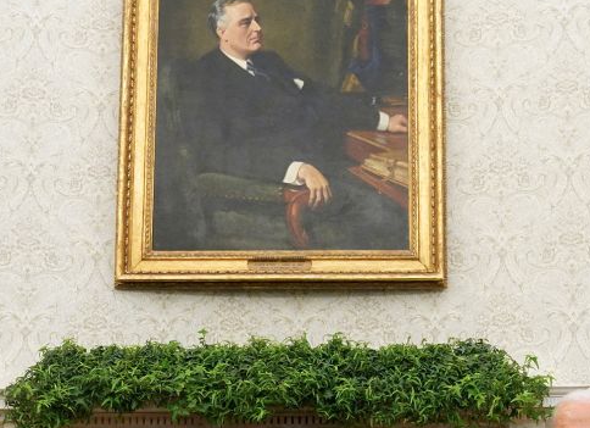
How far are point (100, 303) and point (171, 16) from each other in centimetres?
139

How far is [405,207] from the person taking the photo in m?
5.43

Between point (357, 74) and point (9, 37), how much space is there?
5.39 ft

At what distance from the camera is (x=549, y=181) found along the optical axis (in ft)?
17.9

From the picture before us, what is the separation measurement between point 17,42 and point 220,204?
1232 mm

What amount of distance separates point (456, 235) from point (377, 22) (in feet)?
3.53

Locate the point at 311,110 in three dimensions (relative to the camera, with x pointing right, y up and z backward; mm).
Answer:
(76, 478, -5579)

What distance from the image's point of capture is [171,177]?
548 cm

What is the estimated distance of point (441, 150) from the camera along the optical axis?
545cm

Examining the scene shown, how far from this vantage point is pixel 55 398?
4.82 metres

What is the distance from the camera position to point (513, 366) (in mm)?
4972

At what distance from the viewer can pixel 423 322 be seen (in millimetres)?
5361

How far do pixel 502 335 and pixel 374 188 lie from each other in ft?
2.92

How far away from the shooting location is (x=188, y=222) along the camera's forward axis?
5428 millimetres

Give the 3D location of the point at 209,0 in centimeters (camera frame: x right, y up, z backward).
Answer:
(-41, 100, -570)

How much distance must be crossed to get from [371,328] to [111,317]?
3.88ft

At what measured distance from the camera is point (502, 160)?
18.1 feet

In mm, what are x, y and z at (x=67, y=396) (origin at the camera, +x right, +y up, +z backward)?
(-938, -752, -4825)
